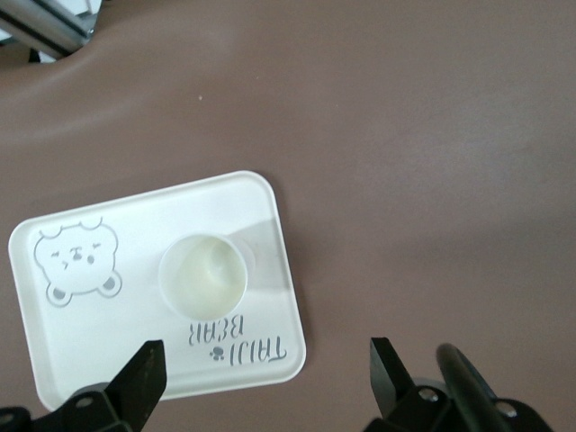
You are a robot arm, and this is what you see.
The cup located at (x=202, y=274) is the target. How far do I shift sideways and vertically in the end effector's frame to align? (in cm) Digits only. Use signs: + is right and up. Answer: [-8.0, -2.6]
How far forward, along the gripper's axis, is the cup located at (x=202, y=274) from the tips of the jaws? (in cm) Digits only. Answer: 20.7
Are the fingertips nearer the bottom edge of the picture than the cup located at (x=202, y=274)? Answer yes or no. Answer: yes
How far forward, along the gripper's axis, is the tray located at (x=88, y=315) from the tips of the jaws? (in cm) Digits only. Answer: 22.0
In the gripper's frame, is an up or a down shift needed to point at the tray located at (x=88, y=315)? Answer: down
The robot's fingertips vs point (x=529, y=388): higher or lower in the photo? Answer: higher
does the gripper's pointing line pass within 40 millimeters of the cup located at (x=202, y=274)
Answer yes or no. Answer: no
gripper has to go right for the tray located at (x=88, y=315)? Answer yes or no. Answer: no
